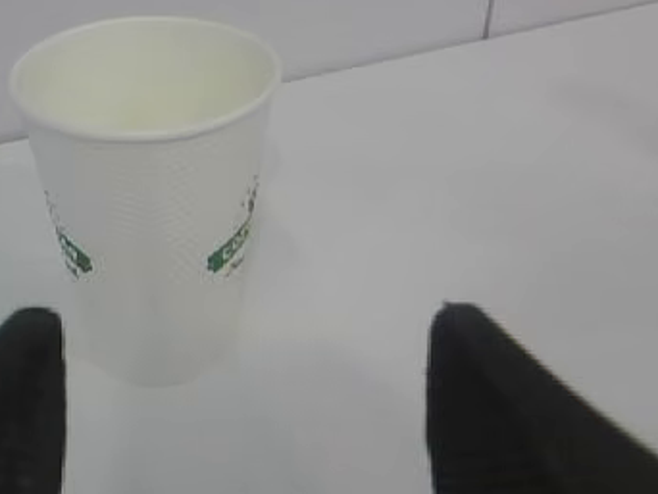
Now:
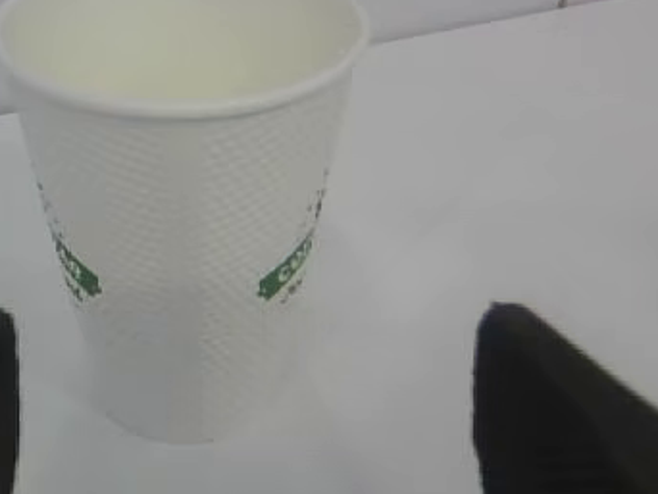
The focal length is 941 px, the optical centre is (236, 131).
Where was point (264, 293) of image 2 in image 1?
[212, 267]
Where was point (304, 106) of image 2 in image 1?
[234, 130]
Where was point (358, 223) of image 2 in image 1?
[300, 221]
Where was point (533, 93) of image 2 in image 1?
[454, 112]
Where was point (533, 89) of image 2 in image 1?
[454, 109]
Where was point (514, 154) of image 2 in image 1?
[432, 163]
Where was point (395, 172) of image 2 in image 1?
[333, 180]
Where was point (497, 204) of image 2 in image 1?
[414, 204]
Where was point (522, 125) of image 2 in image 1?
[441, 140]
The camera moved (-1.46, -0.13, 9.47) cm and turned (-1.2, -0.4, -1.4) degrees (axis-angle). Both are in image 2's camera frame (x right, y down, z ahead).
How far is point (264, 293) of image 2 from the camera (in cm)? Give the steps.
Same point in image 1: (212, 267)
Lens distortion: small
With the camera's turn undone = (212, 267) rotated by (1.2, 0.4, 1.4) degrees = (216, 246)
Parallax in x = 216 − 264 = -48 px
Pixels from centre = 216 − 236 = -20 px
Depth = (focal length × move right − pixels from centre × move ahead) ÷ parallax = (941 × (-1.46) − (-20) × 9.47) ÷ (-48) = (-1373.86 − (-189.4)) ÷ (-48) = -1184.46 ÷ (-48) = 24.7 cm
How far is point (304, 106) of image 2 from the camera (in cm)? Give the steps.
Same point in image 1: (234, 130)
Lens distortion: small
With the camera's turn undone = (234, 130) rotated by (1.2, 0.4, 1.4) degrees = (241, 110)
Parallax in x = 241 − 304 = -63 px
Pixels from centre = 241 − 236 = 5 px
Depth = (focal length × move right − pixels from centre × move ahead) ÷ parallax = (941 × (-1.46) − 5 × 9.47) ÷ (-63) = (-1373.86 − 47.35) ÷ (-63) = -1421.21 ÷ (-63) = 22.6 cm
